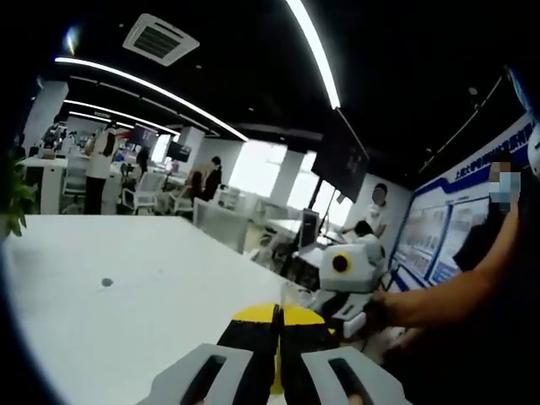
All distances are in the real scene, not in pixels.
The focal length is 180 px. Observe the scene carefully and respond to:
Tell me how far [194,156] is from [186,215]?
3650mm

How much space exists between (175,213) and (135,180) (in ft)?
3.05

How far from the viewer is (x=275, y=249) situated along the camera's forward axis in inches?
92.08

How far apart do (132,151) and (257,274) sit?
3053 mm

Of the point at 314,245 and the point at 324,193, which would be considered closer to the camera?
the point at 314,245

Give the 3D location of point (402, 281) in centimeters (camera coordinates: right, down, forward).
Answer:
(203.7, 102.5, 232.1)

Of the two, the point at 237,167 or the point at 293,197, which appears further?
the point at 237,167

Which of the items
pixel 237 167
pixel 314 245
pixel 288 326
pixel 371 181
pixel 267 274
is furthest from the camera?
pixel 237 167

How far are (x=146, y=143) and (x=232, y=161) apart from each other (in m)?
3.30

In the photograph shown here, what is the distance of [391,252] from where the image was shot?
11.910 ft

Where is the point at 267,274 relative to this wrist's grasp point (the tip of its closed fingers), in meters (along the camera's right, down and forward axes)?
(-0.051, 0.211, 0.697)

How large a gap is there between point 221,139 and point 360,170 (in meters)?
5.75

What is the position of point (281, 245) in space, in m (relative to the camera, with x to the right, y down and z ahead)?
(0.030, 0.335, 2.326)

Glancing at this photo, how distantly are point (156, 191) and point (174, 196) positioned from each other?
352 mm

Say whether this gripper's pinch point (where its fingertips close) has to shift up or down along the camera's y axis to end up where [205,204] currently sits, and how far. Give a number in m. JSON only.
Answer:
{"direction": "up", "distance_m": 0.150}

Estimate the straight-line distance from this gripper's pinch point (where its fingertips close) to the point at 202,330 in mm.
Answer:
380

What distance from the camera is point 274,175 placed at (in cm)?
498.3

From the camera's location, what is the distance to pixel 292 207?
15.310 feet

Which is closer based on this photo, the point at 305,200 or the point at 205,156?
the point at 305,200

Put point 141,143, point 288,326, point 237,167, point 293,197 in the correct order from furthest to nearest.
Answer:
point 237,167, point 293,197, point 141,143, point 288,326

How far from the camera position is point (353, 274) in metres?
0.21

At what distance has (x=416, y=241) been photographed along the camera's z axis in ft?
8.08

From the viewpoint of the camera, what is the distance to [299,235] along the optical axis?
102.5cm

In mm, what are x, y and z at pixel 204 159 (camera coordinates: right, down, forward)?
(-2665, -2133, 5751)

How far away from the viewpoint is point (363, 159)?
1.07 meters

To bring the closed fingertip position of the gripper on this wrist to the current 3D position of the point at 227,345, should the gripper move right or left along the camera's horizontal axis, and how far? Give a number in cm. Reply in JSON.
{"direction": "left", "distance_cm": 1.9}

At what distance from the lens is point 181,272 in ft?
1.86
